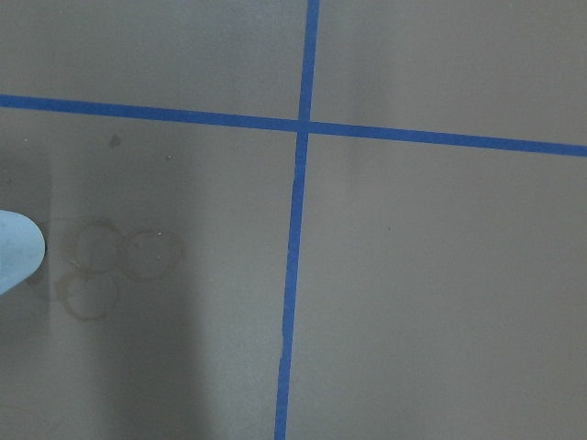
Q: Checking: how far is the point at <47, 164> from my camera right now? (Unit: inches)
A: Approximately 13.5in
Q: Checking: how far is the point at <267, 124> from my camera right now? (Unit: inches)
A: Approximately 13.8in
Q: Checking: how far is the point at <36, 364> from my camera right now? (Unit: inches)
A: Approximately 13.9in
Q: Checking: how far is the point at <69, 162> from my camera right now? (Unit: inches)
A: Approximately 13.5in
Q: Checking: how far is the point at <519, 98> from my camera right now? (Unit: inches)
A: Approximately 14.3in
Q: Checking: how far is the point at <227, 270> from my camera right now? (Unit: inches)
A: Approximately 14.1in
